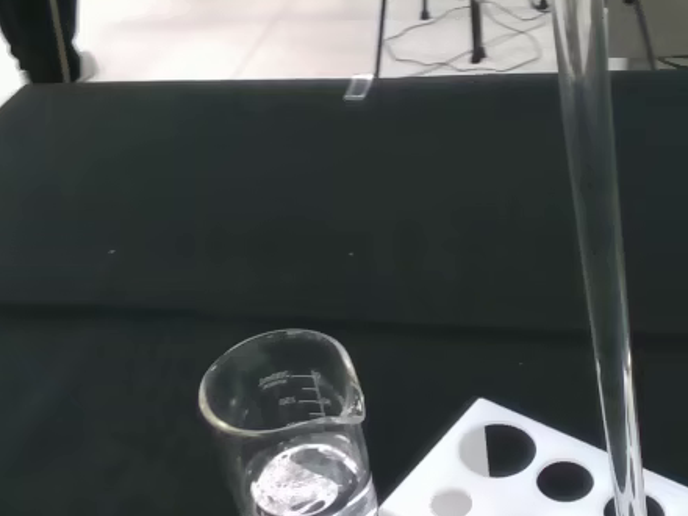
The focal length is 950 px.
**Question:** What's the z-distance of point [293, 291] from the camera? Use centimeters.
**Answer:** Approx. 63.2 cm.

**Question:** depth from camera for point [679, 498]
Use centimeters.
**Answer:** Approx. 34.4 cm.

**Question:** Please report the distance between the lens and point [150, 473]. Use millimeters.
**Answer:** Approx. 519 mm.

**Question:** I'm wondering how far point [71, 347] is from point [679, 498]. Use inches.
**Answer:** Approx. 15.9 in.

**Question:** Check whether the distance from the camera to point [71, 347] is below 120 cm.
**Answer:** Yes.

